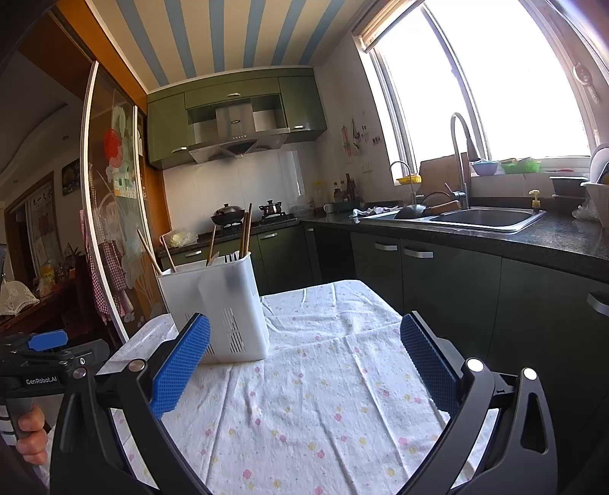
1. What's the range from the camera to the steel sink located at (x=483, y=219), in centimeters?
76.4 centimeters
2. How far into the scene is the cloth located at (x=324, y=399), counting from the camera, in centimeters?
22.9 centimeters
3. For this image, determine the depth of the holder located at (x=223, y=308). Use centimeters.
30.6 centimeters
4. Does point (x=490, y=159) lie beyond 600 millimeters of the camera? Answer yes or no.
yes
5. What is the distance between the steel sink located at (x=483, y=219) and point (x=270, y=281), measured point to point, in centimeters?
167.2 centimeters
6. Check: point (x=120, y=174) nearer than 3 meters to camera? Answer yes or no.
yes
